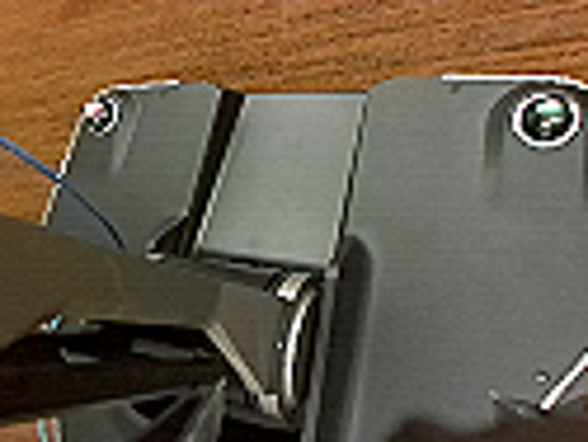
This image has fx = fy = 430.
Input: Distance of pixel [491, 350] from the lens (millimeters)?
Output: Around 374 mm.
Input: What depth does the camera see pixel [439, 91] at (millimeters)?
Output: Around 447 mm.
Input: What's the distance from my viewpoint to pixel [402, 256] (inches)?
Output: Around 16.1 in.
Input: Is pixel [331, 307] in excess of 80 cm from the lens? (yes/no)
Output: No.
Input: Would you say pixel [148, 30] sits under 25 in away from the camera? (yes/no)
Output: No.
